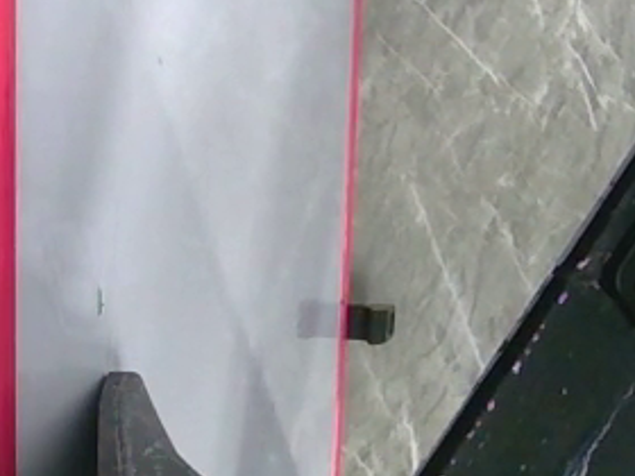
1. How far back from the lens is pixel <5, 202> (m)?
0.106m
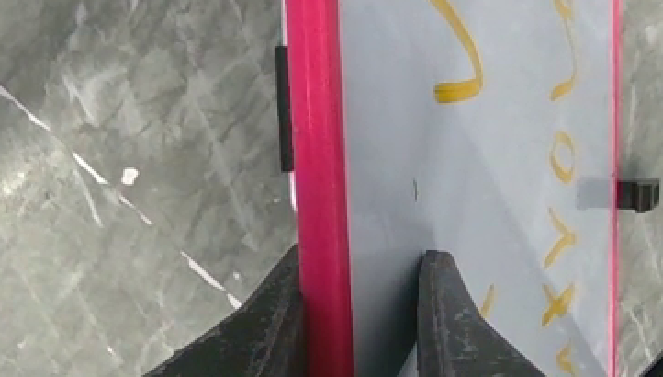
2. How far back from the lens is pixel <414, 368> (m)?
0.140m
